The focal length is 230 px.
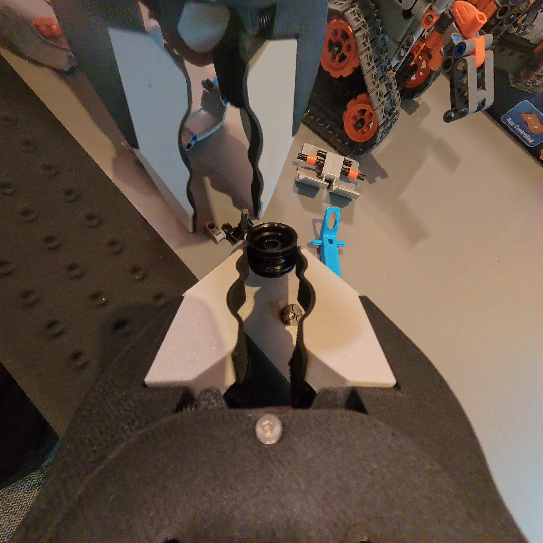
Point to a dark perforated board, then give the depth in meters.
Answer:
(58,220), 0.134 meters

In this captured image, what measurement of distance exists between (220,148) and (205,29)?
0.306ft

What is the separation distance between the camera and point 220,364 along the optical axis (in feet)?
0.22

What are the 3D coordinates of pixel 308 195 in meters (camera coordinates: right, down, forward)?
(0.033, -0.067, 0.200)

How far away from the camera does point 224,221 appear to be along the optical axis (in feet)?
0.58

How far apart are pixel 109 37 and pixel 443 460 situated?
0.16 metres

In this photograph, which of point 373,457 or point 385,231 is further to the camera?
point 385,231

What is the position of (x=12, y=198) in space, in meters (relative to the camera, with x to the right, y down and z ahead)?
(-0.150, -0.042, 0.132)

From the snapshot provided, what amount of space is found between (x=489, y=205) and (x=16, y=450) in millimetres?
549

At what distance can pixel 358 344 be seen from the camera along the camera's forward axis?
0.240ft

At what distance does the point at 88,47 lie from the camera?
0.265ft

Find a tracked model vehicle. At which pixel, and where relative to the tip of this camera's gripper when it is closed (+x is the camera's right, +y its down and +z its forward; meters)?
(382,73), offset (0.084, -0.137, 0.022)

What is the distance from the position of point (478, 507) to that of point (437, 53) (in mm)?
217

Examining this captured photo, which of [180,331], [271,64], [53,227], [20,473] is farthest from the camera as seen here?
[20,473]

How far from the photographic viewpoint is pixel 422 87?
0.787ft

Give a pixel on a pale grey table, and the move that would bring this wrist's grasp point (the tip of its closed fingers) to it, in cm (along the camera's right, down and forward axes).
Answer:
[441, 293], offset (14.8, 3.4, 4.7)

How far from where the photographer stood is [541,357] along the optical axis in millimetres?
202

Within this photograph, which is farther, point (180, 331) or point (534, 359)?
point (534, 359)

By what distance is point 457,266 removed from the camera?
0.21 metres

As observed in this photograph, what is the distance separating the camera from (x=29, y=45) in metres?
0.18
